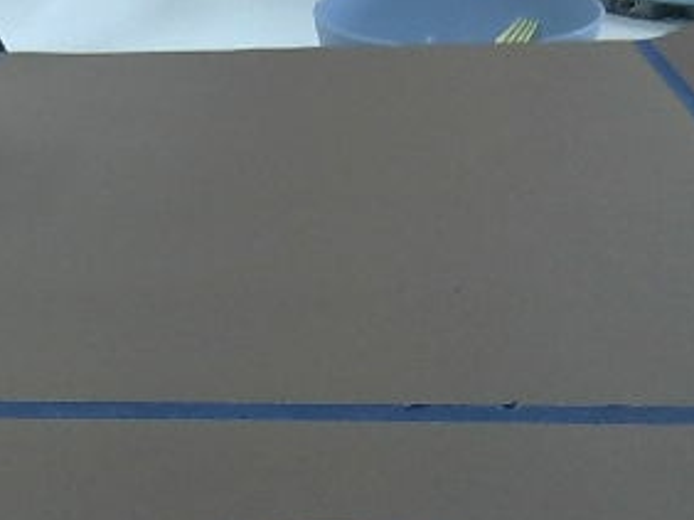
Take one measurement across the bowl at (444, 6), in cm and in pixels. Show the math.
Physical size ≈ 19.7 cm
Edges: (315, 12), (598, 4)
Size in pixels = √((598 − 315)² + (12 − 4)²) = 283 px
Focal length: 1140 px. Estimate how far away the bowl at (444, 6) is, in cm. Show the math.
Depth = focal length × physical size / size in pixels = 1140 × 19.7 / 283 = 79.4 cm
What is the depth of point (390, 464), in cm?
34.0
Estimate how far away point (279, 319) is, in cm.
42.0
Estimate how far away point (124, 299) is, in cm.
44.0
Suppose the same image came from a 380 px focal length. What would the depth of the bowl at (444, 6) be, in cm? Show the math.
Depth = focal length × physical size / size in pixels = 380 × 19.7 / 283 = 26.5 cm
